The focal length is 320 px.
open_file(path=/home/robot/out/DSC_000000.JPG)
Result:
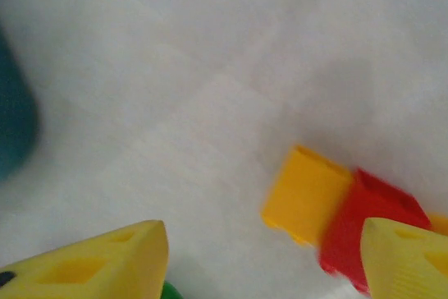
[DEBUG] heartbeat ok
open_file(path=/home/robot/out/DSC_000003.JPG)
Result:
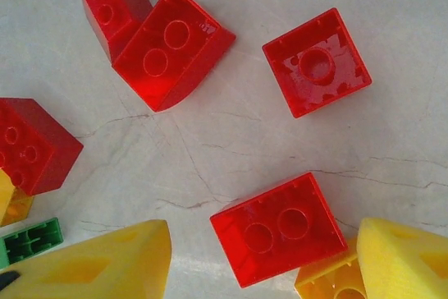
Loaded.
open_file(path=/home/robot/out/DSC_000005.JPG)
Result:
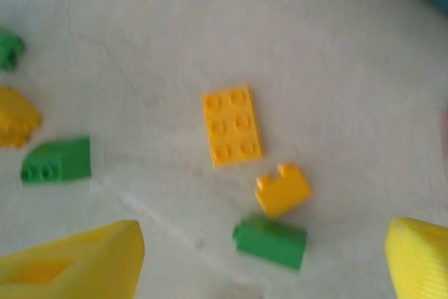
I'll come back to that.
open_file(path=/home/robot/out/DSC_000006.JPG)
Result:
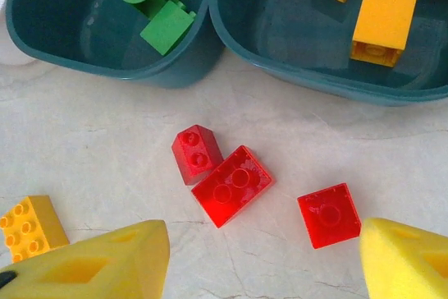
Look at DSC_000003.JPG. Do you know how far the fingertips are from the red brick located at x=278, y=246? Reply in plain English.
4.0 centimeters.

